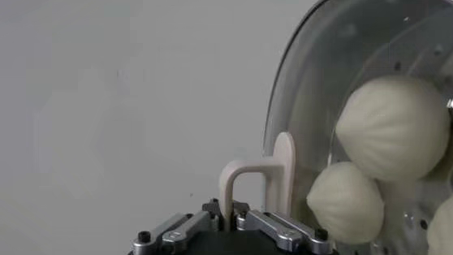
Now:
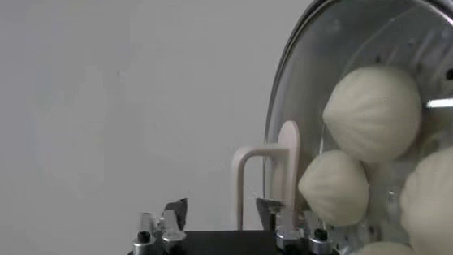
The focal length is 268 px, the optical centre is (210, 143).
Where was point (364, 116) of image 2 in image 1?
[381, 134]
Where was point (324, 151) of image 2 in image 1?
[332, 163]
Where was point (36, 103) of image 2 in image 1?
[33, 105]
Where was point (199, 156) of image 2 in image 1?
[201, 159]
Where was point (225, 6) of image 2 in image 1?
[228, 2]
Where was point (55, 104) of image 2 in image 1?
[53, 106]
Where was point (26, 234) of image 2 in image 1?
[25, 238]
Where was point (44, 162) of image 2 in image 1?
[42, 165]
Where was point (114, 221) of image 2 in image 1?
[114, 225]
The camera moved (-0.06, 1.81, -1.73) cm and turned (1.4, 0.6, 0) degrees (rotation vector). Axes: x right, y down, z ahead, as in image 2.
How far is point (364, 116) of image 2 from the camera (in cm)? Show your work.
In image 1: (381, 134)
Lens distortion: small
Without the rotation = (381, 134) rotated by (-1.4, -0.6, 0) degrees = (377, 141)
Disparity in y = 141 − 116 = 25 px
Pixels from centre = 141 − 143 = -2 px
Depth = (focal length × move down − pixels from centre × move ahead) / disparity = (268 × 1.81 − (-2) × (-1.73)) / 25 = (485.08 − 3.46) / 25 = 481.62 / 25 = 19.3 cm
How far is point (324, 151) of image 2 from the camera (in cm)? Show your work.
In image 1: (332, 163)
Lens distortion: small
Without the rotation = (332, 163) rotated by (-1.4, -0.6, 0) degrees = (329, 169)
Disparity in y = 169 − 151 = 18 px
Pixels from centre = 169 − 143 = 26 px
Depth = (focal length × move down − pixels from centre × move ahead) / disparity = (268 × 1.81 − 26 × (-1.73)) / 18 = (485.08 − (-44.98)) / 18 = 530.06 / 18 = 29.4 cm
